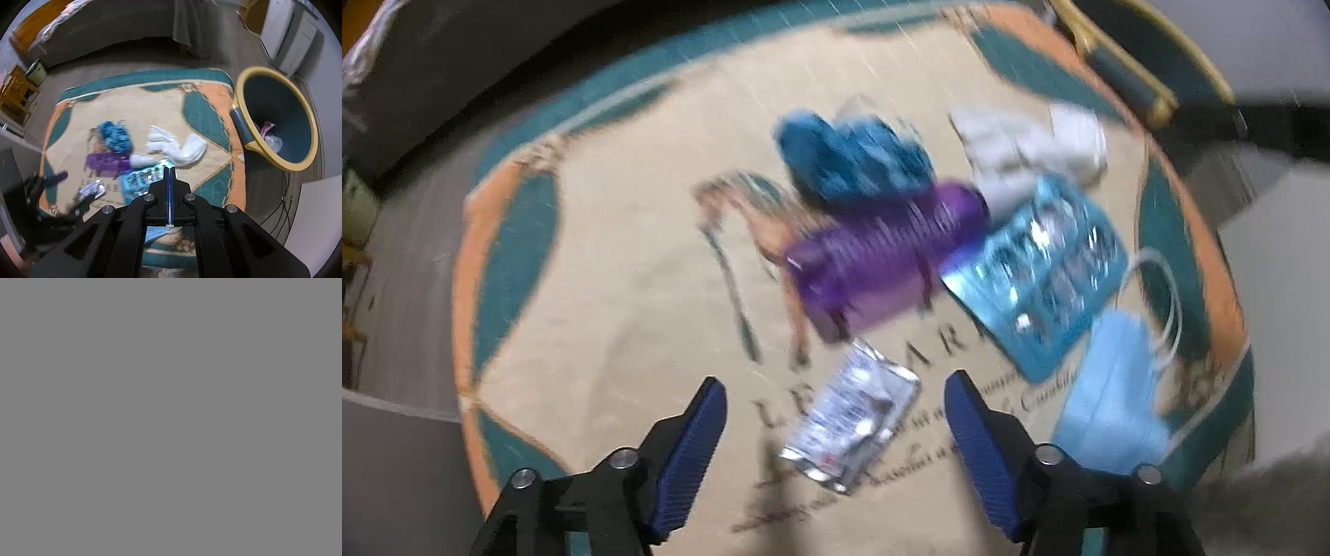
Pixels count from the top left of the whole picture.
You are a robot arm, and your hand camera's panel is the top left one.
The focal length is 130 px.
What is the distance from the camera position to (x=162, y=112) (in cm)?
24.9

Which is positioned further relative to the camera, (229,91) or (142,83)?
(142,83)

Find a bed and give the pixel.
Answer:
(106, 28)

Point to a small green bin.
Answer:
(35, 72)

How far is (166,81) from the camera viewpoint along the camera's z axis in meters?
0.27

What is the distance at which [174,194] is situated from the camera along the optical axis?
82 millimetres

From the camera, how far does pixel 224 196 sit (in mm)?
180

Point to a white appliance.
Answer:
(288, 36)

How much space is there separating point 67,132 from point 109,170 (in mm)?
182

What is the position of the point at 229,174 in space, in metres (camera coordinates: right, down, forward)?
(0.096, 0.055, 0.190)

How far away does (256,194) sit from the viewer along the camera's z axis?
1.223 feet

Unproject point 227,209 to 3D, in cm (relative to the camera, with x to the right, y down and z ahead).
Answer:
(3.3, 4.0, 6.3)

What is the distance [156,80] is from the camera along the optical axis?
0.885 ft

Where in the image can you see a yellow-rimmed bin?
[286,166]

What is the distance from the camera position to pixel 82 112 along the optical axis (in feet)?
0.91

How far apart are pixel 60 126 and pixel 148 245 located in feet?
1.19

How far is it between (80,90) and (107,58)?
630mm

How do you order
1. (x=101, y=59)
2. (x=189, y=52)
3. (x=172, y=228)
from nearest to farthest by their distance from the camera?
(x=172, y=228)
(x=189, y=52)
(x=101, y=59)

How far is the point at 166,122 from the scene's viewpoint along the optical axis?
24.1 cm

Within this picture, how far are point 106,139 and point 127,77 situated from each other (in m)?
0.16

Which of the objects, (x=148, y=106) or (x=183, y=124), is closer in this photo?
(x=183, y=124)
